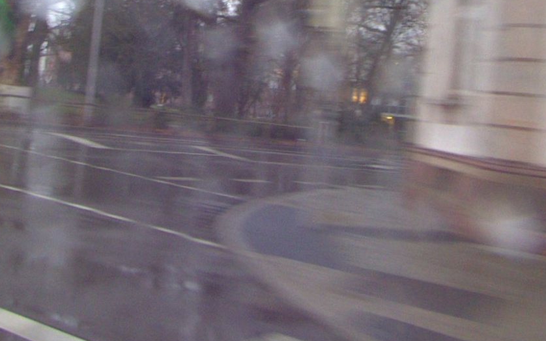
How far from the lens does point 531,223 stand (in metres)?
8.47

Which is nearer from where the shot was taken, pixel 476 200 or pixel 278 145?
pixel 476 200

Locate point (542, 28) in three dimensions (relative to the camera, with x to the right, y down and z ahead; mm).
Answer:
(3374, -1737, 8358)

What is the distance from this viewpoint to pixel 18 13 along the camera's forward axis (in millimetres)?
30859

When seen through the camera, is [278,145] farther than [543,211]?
Yes

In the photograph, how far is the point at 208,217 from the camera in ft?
29.7

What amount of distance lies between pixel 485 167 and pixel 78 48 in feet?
120

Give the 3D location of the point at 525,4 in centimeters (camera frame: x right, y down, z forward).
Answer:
(320, -205, 842)

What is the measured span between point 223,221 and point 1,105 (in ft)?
60.1

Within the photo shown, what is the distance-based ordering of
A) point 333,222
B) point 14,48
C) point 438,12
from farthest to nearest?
point 14,48, point 438,12, point 333,222

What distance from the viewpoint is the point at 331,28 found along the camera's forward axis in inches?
338

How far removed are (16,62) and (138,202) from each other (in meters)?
25.6

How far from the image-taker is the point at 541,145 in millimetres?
8429

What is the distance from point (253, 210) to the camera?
1029cm

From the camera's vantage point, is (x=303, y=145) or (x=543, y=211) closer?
(x=543, y=211)

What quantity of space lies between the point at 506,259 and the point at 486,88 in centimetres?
225

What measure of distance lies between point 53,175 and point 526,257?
7.22 metres

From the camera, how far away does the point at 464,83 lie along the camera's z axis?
36.1ft

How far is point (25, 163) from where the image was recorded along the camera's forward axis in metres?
11.8

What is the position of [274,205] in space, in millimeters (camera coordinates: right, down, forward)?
(4, 554, 10842)

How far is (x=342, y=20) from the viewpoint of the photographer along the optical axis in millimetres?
8784

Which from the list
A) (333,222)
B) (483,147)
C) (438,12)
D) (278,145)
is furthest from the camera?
(278,145)

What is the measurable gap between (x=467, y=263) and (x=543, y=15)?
3216 mm
